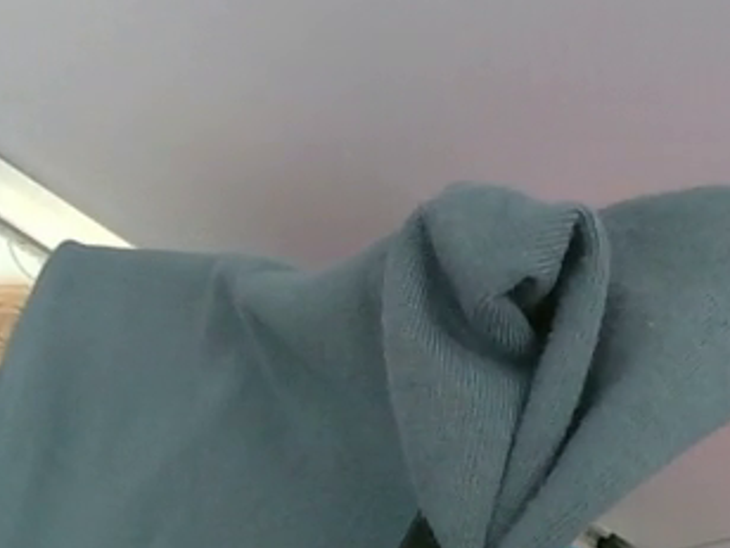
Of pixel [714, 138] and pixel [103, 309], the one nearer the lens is pixel [714, 138].
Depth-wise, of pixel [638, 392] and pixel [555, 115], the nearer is pixel [638, 392].
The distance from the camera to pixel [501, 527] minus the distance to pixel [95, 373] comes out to -18 cm.
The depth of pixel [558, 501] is 10 cm.
